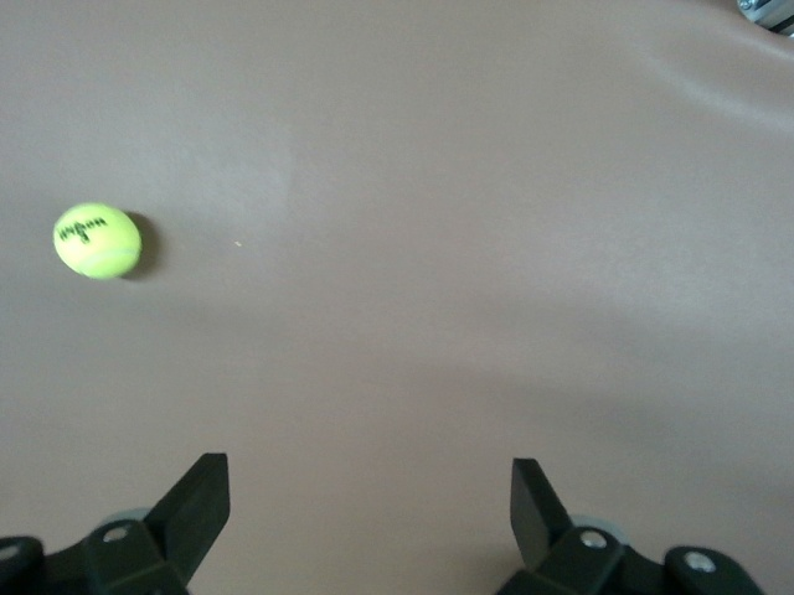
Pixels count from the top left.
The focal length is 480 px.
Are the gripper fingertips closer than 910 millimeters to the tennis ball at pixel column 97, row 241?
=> Yes.
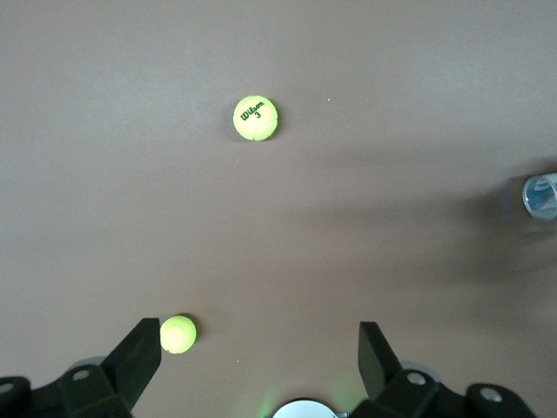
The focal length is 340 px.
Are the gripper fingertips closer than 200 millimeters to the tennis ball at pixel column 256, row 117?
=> No.
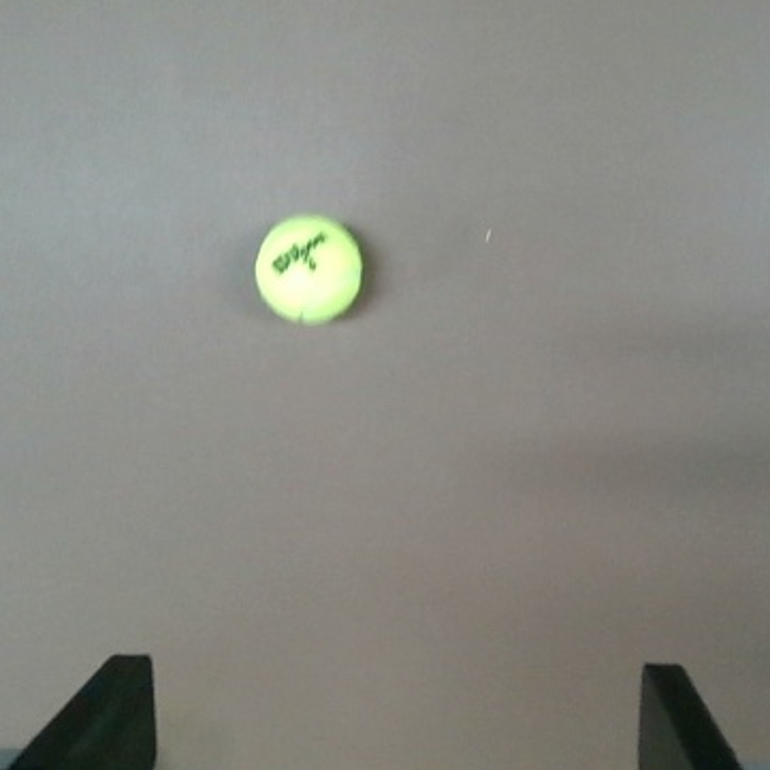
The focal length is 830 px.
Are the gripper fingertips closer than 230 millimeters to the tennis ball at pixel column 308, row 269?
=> No.
